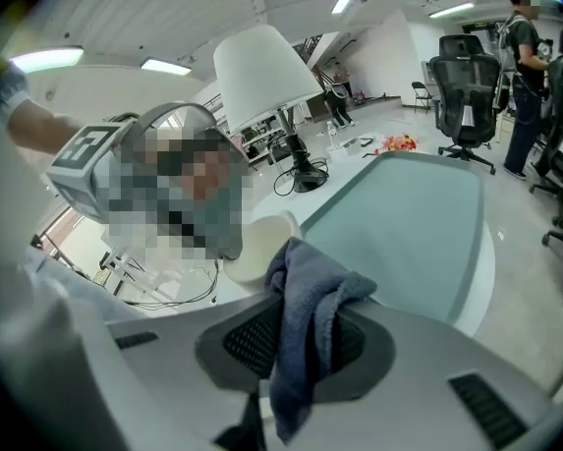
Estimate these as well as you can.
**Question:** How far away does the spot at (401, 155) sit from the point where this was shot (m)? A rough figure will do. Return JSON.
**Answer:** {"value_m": 0.28}

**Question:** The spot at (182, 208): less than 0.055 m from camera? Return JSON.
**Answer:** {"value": false}

